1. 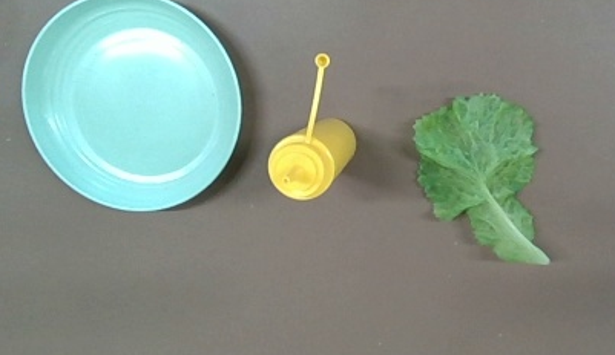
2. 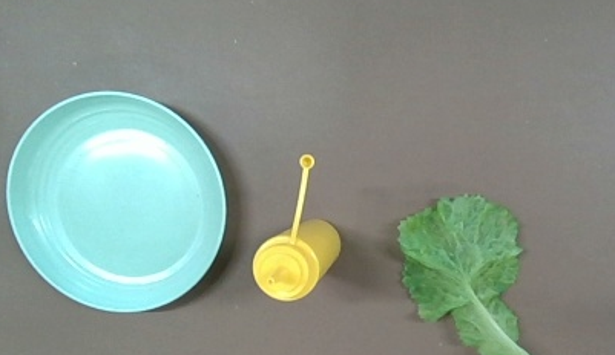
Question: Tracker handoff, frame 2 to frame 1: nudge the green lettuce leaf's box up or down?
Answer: up

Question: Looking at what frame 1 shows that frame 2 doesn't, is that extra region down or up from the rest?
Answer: down

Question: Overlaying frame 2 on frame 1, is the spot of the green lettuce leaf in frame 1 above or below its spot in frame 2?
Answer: above

